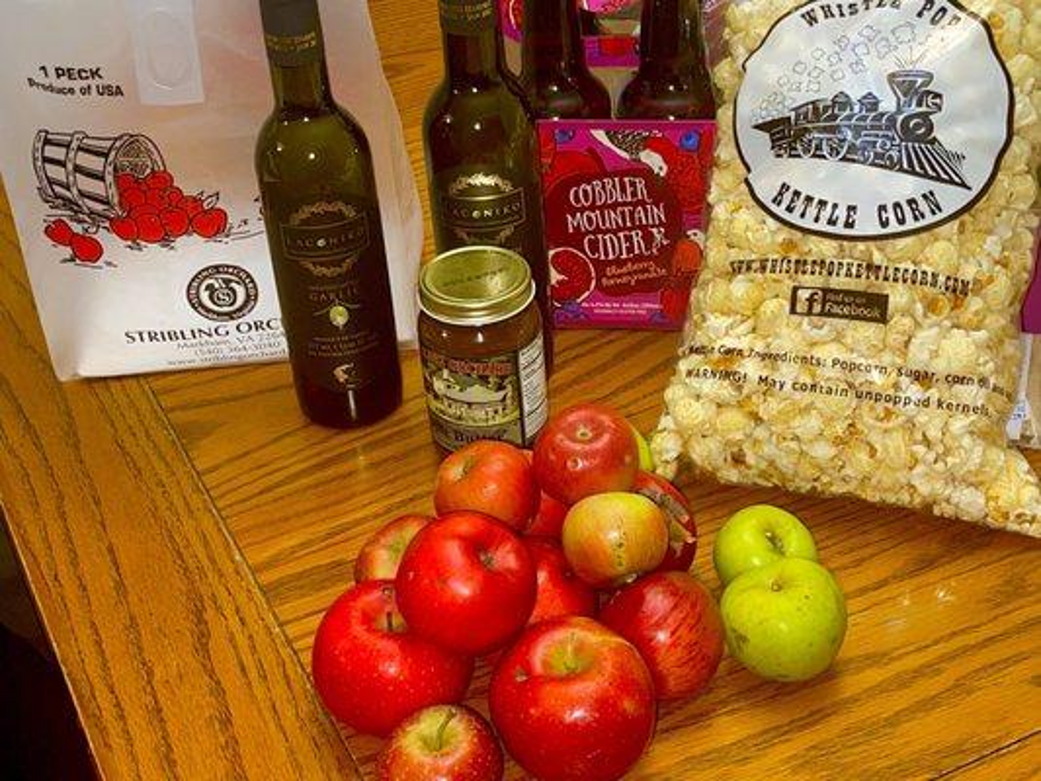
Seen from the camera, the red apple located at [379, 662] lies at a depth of 122 centimeters.
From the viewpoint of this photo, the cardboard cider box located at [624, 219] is 153 centimeters away.
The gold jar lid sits 138 centimeters from the camera.
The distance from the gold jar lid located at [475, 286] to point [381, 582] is 21 centimeters.
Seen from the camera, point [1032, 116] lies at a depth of 134 centimeters.
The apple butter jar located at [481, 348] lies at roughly 137 centimeters from the camera.
